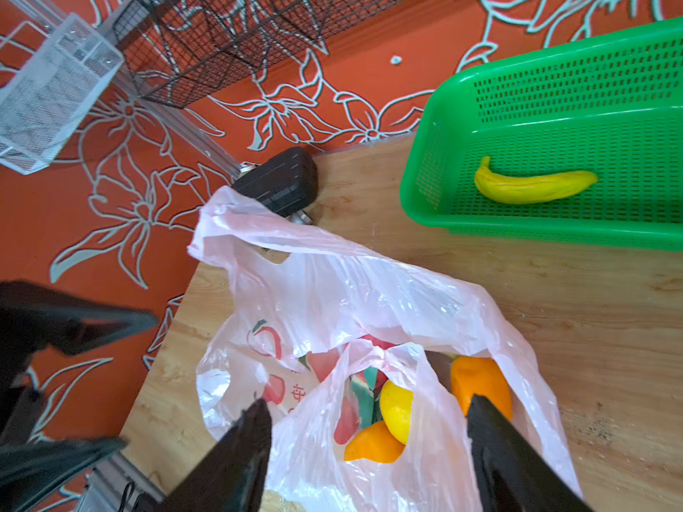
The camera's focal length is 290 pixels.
Looking at this photo, which side of the banana holds the yellow fruit at column 395, row 397, left or right? left
Looking at a see-through print of this image from the printed side, is the banana to the right or left of the yellow fruit at column 395, row 397? right
